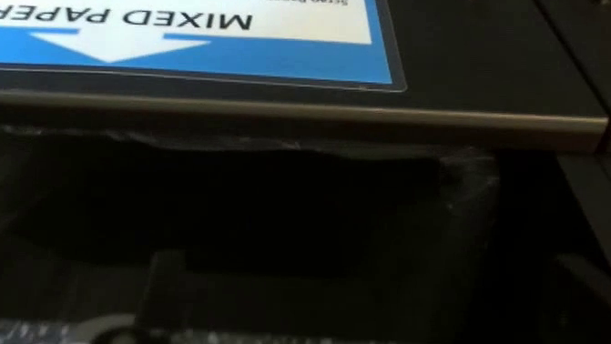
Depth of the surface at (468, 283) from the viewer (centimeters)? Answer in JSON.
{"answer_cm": 42.1}
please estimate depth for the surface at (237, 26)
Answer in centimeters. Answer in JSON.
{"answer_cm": 35.6}
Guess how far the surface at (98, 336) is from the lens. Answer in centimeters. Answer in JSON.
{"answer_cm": 11.3}
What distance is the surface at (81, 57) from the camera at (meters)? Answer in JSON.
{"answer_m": 0.319}
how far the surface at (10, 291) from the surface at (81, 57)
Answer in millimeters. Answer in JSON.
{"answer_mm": 267}
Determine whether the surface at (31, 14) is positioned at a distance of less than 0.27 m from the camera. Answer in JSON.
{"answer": false}
